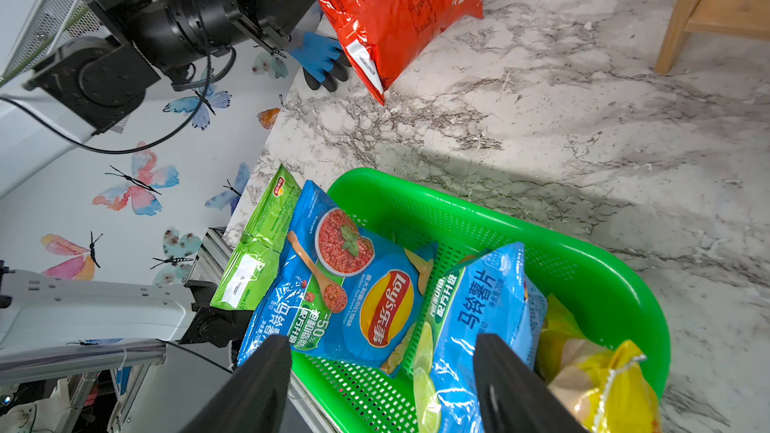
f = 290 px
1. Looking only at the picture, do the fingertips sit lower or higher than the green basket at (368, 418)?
The fingertips are higher in the picture.
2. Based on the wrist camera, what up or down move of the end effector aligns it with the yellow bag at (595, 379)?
You need 5.7 centimetres down.
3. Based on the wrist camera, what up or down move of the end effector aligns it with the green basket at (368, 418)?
You need 28.2 centimetres down.
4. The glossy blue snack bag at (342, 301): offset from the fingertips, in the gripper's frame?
Move the gripper 3.3 centimetres to the left, 13.1 centimetres down and 14.6 centimetres forward.
